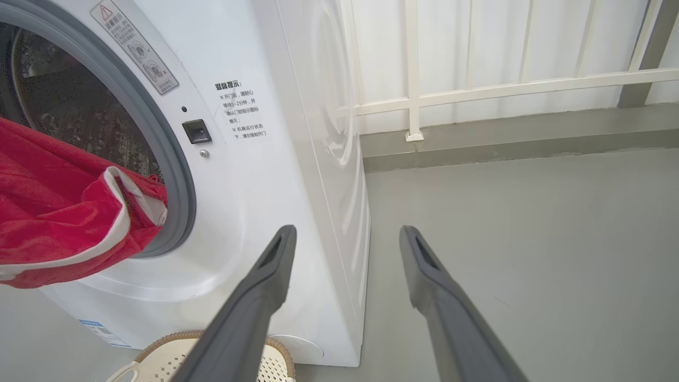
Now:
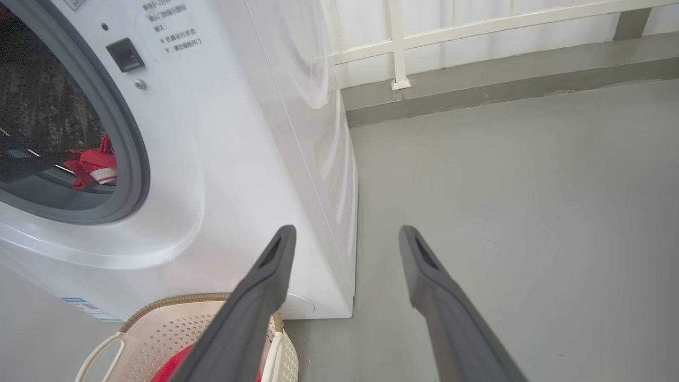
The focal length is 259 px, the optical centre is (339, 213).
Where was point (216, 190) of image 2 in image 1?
[252, 241]
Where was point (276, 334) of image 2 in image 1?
[287, 379]
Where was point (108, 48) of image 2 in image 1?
[183, 124]
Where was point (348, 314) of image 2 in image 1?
[355, 363]
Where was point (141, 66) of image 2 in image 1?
[208, 140]
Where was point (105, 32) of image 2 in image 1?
[183, 112]
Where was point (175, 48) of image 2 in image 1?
[243, 135]
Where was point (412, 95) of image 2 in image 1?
[425, 148]
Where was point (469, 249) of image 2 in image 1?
[477, 305]
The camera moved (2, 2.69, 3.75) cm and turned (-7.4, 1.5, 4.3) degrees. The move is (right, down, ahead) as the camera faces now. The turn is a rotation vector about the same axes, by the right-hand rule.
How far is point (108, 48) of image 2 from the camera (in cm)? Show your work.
Match in image 1: (183, 124)
Lens distortion: too large to triangulate
Estimated depth: about 19.8 cm
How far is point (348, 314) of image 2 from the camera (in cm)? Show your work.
Match in image 1: (355, 363)
Lens distortion: small
With the camera's turn undone = (355, 363) rotated by (7.4, -1.5, -4.3) degrees = (357, 320)
Parallax in x = 357 - 348 = 9 px, too small to triangulate
Estimated depth: about 47.3 cm
